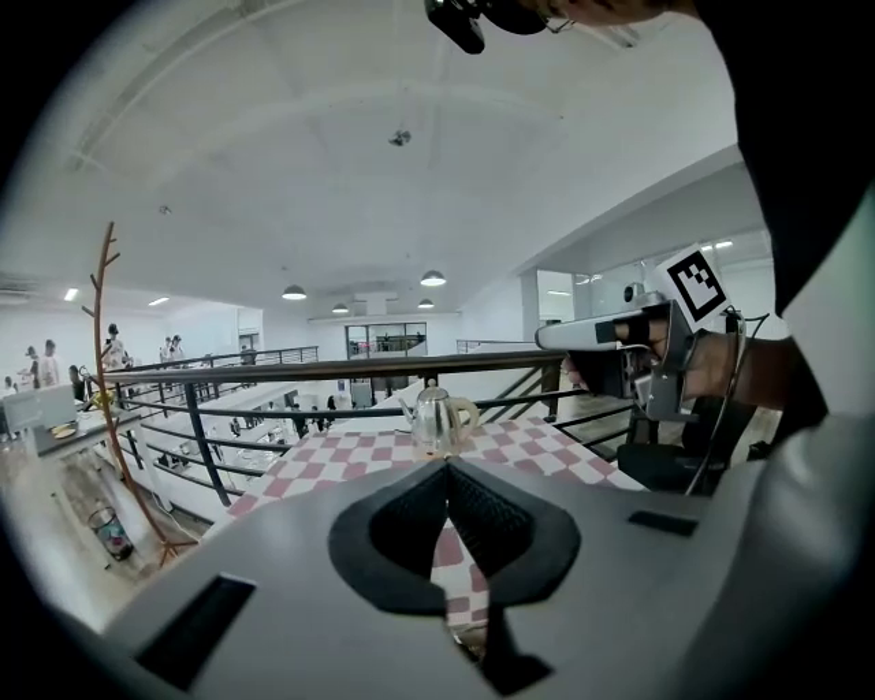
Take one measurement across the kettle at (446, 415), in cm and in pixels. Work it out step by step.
Actual span ~ 20.1 cm
Opposite edges: (412, 427), (476, 406)
Span in pixels = sqrt((476 - 412)**2 + (427 - 406)**2) = 67 px
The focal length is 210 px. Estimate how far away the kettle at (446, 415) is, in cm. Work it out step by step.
Depth = focal length * actual span / span in pixels = 210 * 20.1 / 67 = 63.0 cm
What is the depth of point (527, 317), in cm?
349.0
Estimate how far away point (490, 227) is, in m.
3.700
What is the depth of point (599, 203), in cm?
132.4
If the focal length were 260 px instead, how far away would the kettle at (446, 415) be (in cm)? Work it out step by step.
Depth = focal length * actual span / span in pixels = 260 * 20.1 / 67 = 78.0 cm
